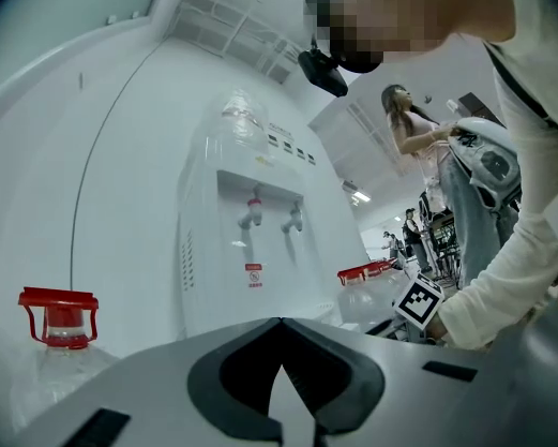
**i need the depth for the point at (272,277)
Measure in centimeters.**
Approximately 30.4cm.

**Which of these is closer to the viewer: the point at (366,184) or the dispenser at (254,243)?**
Should be the dispenser at (254,243).

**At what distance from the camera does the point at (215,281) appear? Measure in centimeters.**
The depth is 21.1cm.

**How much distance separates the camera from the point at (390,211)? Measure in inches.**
231.3in.

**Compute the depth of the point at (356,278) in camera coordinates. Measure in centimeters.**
Depth: 61.4cm.

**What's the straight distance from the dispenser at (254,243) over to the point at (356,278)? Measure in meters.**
It's about 0.516m.

